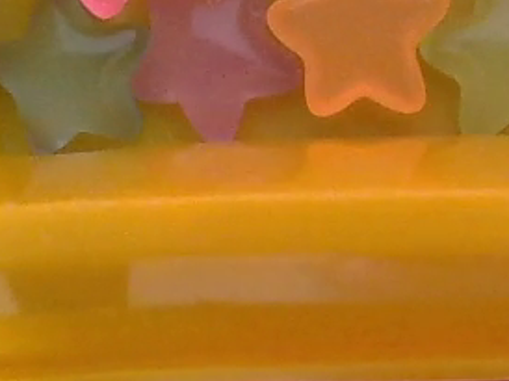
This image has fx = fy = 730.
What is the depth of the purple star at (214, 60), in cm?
9.5
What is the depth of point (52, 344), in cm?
6.8
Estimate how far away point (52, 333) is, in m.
0.07
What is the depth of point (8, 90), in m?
0.09
